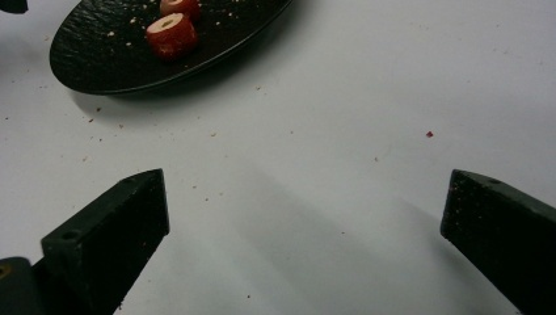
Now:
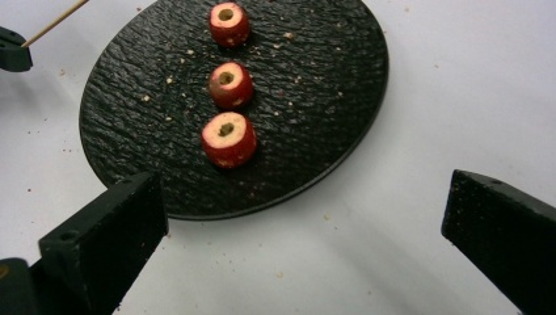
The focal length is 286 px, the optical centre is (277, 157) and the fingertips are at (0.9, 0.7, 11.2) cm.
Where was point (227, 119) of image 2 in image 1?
[169, 17]
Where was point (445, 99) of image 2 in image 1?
out of view
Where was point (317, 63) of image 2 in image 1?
out of view
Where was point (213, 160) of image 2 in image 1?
[155, 50]
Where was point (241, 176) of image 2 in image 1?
[182, 62]
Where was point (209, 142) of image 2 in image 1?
[150, 31]
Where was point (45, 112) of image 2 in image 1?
[27, 65]
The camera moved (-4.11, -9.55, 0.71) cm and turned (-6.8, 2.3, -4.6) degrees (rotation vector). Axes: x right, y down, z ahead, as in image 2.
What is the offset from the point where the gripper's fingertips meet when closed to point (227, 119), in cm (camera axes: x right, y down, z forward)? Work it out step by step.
Same point in image 1: (169, 17)
Lens distortion: small
With the camera's turn undone = (169, 17) rotated by (6.8, -2.3, 4.6) degrees = (161, -40)
Disparity in y = -40 - 119 = -159 px
Pixels from centre = -40 - 157 = -197 px
Depth = (focal length * move down - pixels from centre * move ahead) / disparity = (286 * (-9.55) - (-197) * 0.71) / (-159) = (-2731.3 - (-139.87)) / (-159) = -2591.43 / (-159) = 16.3 cm
Right of the camera = (x - centre x) * depth / focal length = (227 - 277) * 16.3 / 286 = -2.8 cm
Down from the camera = (y - centre y) * depth / focal length = (119 - 157) * 16.3 / 286 = -2.2 cm
From the fingertips = (right, down, depth) - fingertips = (-2.8, -2.2, 16.3) - (0.9, 0.7, 11.2) = (-3.7, -2.9, 5.1) cm
If I closed now, would that point be between the fingertips? no
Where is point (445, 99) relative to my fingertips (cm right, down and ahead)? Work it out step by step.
Same point in image 1: out of view, so can't triangulate
Estimated depth: about 17.7 cm
Right of the camera = (x - centre x) * depth / focal length = (445 - 277) * 17.7 / 286 = 10.4 cm
Down from the camera = (y - centre y) * depth / focal length = (99 - 157) * 17.7 / 286 = -3.6 cm
From the fingertips = (right, down, depth) - fingertips = (10.4, -3.6, 17.7) - (0.9, 0.7, 11.2) = (9.5, -4.3, 6.5) cm
If I closed now, would that point be between the fingertips? no
